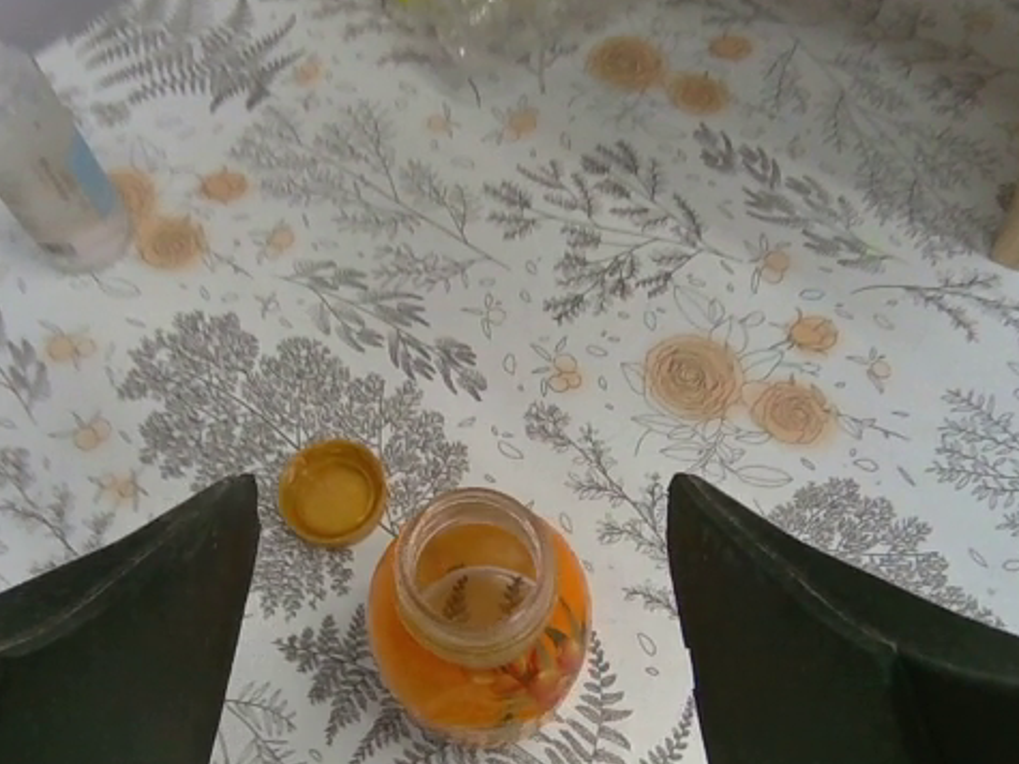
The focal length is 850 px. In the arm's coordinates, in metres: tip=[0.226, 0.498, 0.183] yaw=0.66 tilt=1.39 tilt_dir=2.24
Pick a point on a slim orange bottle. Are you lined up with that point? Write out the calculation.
Slim orange bottle: pixel (479, 604)
Where the gripper would land if it went straight down: (490, 679)
Error right in the image ~ -0.004 m
Error up in the image ~ 0.024 m
Image right, in the arm's axes = (cos(yaw), sin(yaw)) = (cos(0.66), sin(0.66)) = (0.790, 0.613)
Image up, in the arm's axes = (-sin(yaw), cos(yaw)) = (-0.613, 0.790)
Move = error right * image right + error up * image up = -0.004 * (0.790, 0.613) + 0.024 * (-0.613, 0.790) = (-0.018, 0.017) m
Target = tip + move = (0.226, 0.498) + (-0.018, 0.017) = (0.208, 0.515) m
Length of the move = sqrt((-0.018)**2 + 0.017**2) = 0.025 m
Lined up (within 0.02 m)? 0.025 >= 0.02, so no
